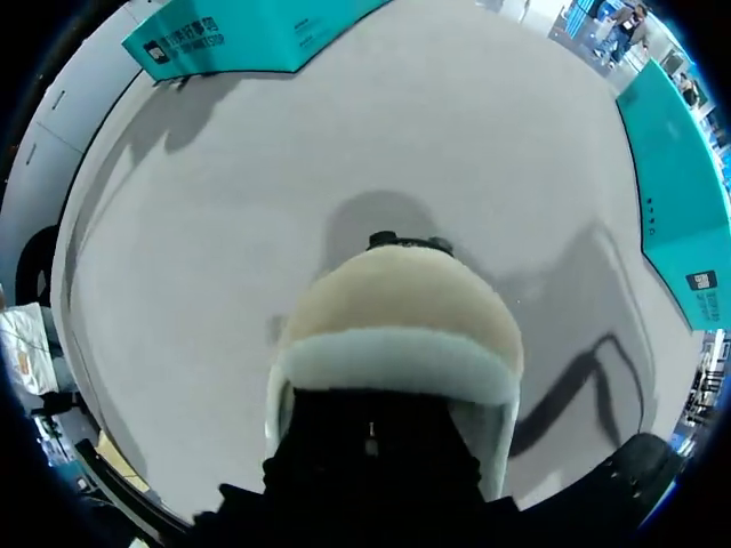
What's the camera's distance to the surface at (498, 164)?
15.0 centimetres

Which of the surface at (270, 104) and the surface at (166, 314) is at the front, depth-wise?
The surface at (166, 314)

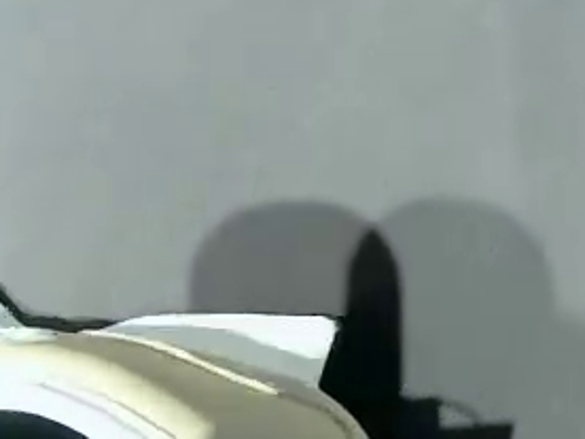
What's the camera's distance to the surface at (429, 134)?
15.2 centimetres

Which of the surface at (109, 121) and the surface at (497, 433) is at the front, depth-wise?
The surface at (497, 433)

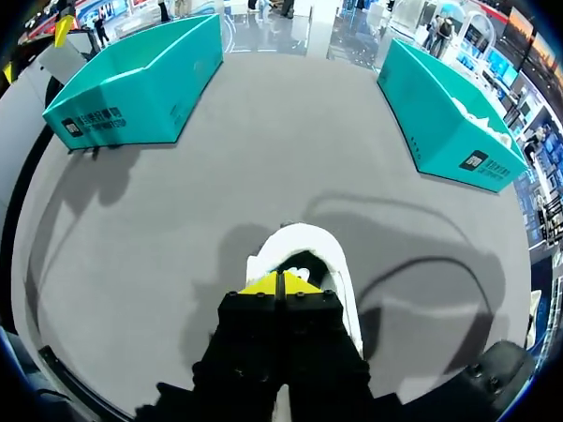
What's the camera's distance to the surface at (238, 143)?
27.8 centimetres

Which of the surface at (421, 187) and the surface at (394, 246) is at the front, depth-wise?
The surface at (394, 246)

